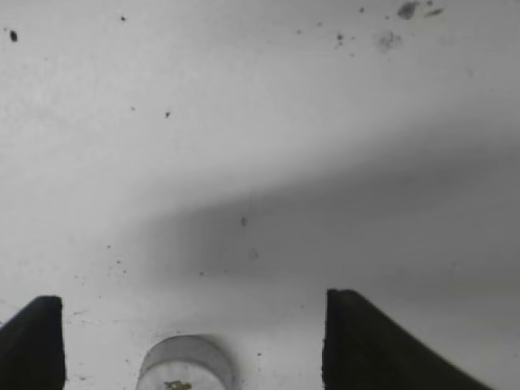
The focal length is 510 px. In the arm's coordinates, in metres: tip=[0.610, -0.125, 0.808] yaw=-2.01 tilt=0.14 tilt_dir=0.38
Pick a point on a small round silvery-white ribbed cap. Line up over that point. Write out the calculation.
Small round silvery-white ribbed cap: pixel (184, 381)
Spot straight below the gripper: (204, 275)
Gap right in the picture ≈ -0.005 m
Gap up in the picture ≈ -0.030 m
Picture right, in the arm's axes = (cos(yaw), sin(yaw)) = (cos(-2.01), sin(-2.01)) = (-0.425, -0.905)
Picture up, in the arm's axes = (-sin(yaw), cos(yaw)) = (0.905, -0.425)
Move = gap right * picture right + gap up * picture up = -0.005 * (-0.425, -0.905) + (-0.030) * (0.905, -0.425) = (-0.025, 0.017) m
Target = tip + move = (0.610, -0.125) + (-0.025, 0.017) = (0.585, -0.108) m
Length of the move = sqrt((-0.025)^2 + 0.017^2) = 0.030 m
Lined up before the move (within 0.02 m)? 0.030 >= 0.02, so no
